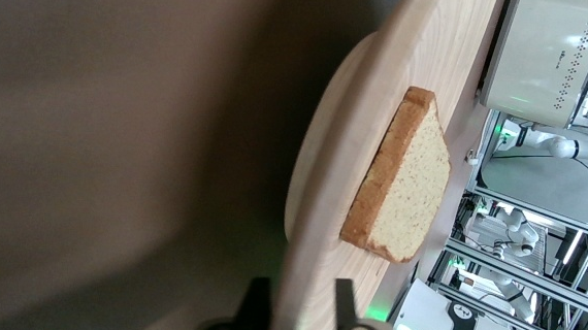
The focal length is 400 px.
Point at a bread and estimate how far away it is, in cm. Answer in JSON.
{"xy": [407, 178], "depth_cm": 15.1}
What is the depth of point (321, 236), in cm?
10.9
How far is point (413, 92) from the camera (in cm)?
14.5
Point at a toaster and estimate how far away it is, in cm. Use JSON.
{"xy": [552, 48], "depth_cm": 69.5}
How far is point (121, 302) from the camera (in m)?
0.128
